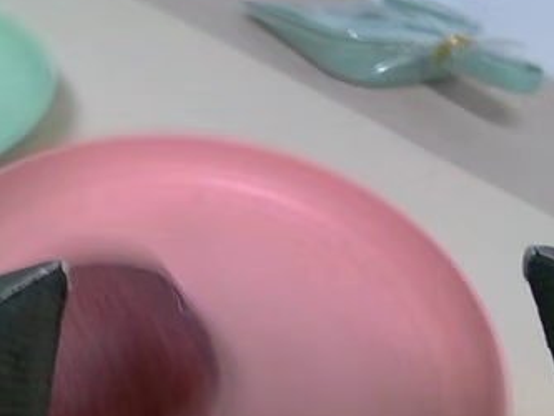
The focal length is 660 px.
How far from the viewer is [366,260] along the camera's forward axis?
0.264 metres

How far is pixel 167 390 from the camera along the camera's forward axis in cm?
19.3

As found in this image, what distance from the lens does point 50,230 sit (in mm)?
238

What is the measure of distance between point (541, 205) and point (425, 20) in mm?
231

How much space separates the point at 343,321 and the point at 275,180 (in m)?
0.079

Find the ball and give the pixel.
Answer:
(128, 360)

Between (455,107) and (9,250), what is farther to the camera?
(455,107)

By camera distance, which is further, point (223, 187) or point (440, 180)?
point (440, 180)

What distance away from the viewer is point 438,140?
1.292 feet

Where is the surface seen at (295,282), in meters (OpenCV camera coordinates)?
(0.007, 0.028, 0.250)

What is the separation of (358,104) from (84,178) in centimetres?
19.9

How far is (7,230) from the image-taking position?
23.2 centimetres

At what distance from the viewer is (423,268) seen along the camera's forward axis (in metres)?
0.257

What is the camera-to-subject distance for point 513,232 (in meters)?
0.327

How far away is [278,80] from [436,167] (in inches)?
4.35

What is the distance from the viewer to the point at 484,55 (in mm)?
454

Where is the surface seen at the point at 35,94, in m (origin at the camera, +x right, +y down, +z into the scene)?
(-0.114, -0.054, 0.304)

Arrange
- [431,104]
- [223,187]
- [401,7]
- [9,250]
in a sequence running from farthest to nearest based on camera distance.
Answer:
[401,7], [431,104], [223,187], [9,250]
